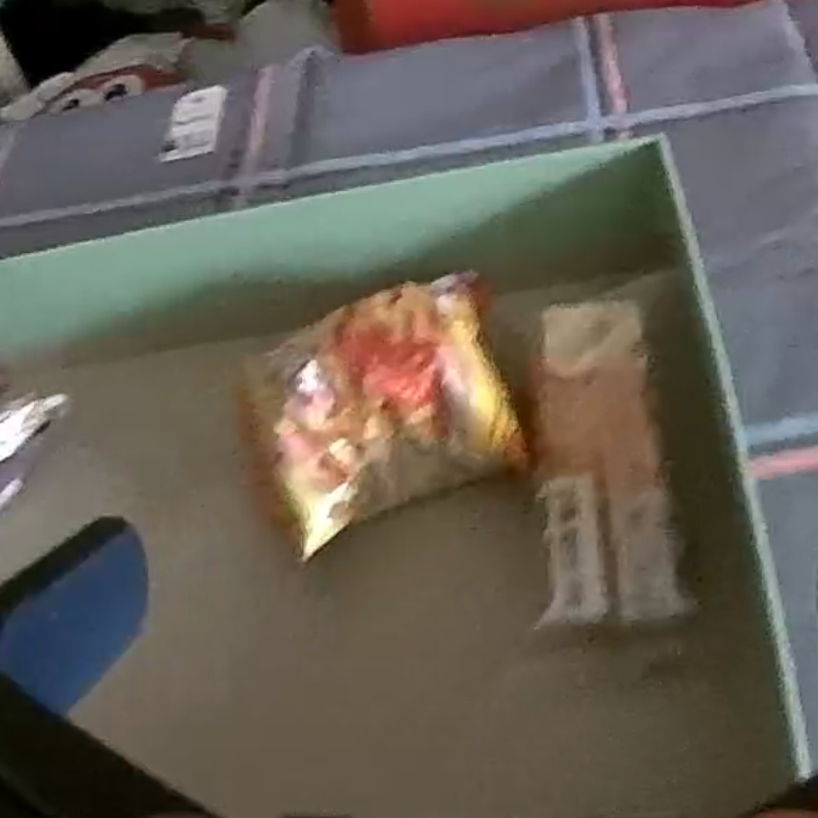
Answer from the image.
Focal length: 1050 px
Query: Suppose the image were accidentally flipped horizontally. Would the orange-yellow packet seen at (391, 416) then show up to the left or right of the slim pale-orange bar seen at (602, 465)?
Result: Right
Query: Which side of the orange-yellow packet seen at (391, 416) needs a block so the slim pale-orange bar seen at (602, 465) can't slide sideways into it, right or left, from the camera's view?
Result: Right
